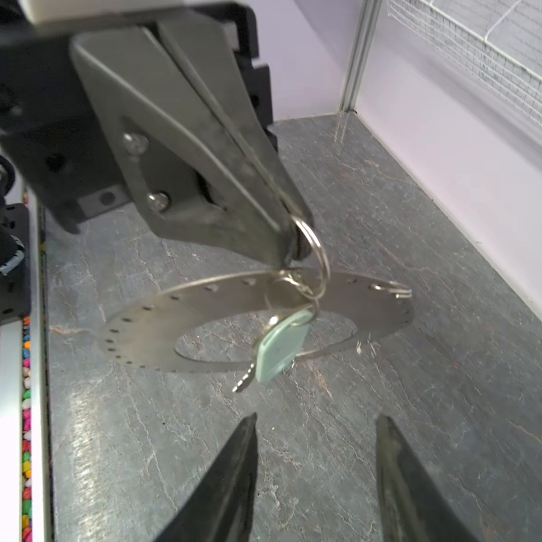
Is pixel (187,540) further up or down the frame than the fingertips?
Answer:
down
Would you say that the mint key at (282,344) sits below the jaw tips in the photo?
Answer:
no
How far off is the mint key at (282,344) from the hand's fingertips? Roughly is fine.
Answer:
3 cm
